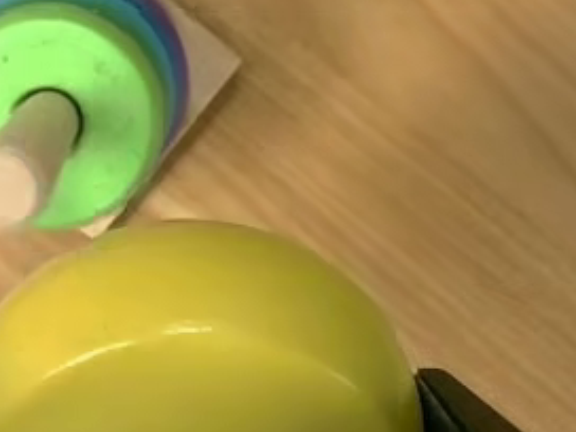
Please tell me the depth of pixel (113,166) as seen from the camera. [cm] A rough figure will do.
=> The depth is 18 centimetres.
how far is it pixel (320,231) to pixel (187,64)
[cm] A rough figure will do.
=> Somewhere around 9 centimetres.
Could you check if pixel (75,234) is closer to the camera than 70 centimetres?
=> yes
